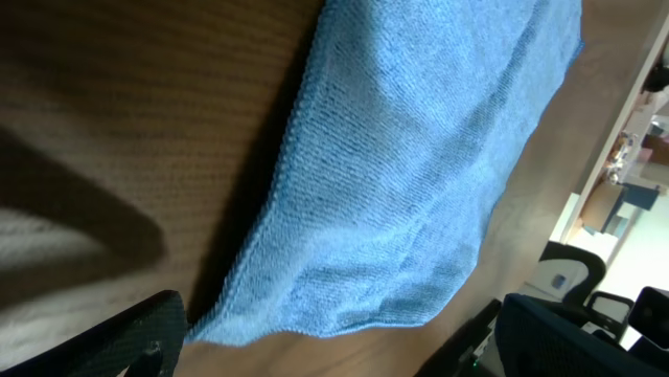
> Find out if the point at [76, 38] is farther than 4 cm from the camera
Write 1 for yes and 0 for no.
1
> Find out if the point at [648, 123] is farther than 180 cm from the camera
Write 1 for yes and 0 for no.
0
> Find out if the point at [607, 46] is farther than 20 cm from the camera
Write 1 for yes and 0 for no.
1
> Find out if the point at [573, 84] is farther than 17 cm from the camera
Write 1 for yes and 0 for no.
1
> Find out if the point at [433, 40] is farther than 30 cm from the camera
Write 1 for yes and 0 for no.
0
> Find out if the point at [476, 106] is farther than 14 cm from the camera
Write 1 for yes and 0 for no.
1
